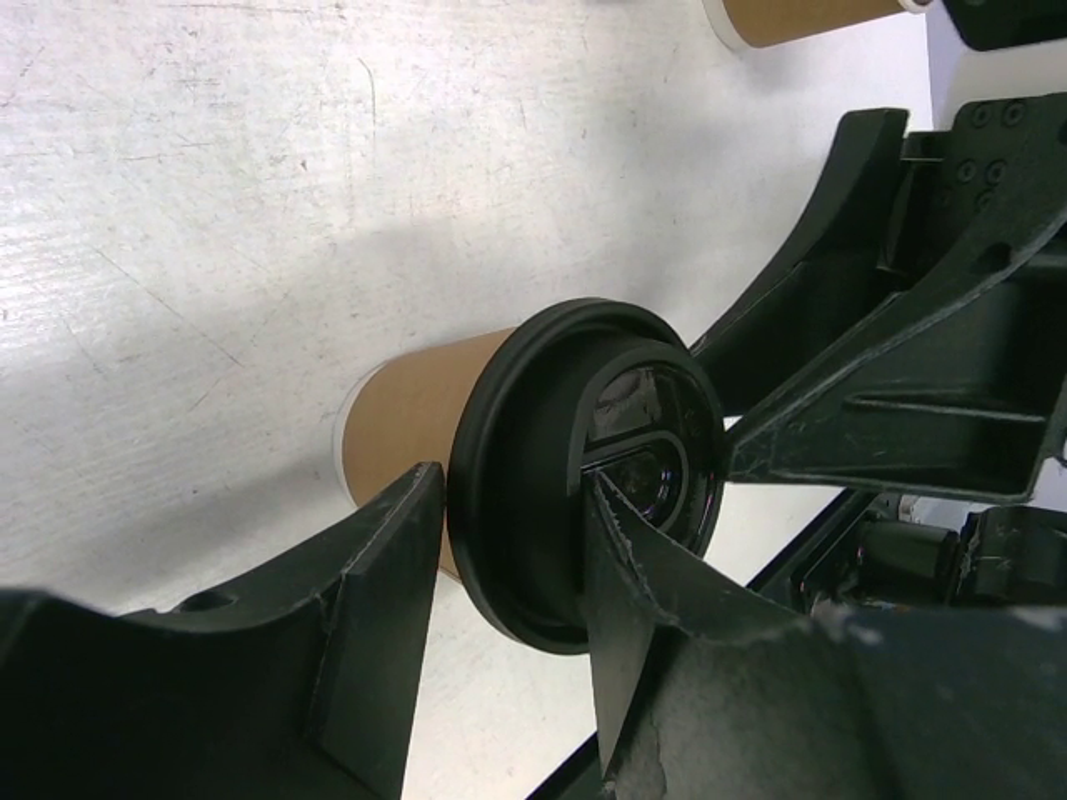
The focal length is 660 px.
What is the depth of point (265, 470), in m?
0.204
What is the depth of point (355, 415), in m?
0.213
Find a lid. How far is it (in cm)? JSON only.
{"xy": [551, 484], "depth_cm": 13.6}
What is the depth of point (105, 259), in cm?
17.3
